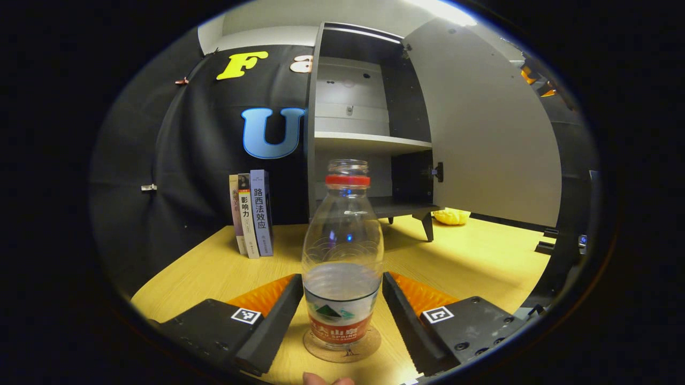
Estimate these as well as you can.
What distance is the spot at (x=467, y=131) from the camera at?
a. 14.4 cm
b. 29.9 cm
b.
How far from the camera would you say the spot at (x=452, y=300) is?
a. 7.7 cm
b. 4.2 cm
a.
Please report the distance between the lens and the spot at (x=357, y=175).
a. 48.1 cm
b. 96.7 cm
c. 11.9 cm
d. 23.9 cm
c.
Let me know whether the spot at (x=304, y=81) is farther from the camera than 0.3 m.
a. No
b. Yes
b.
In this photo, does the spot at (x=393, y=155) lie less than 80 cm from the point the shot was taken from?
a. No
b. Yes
b.
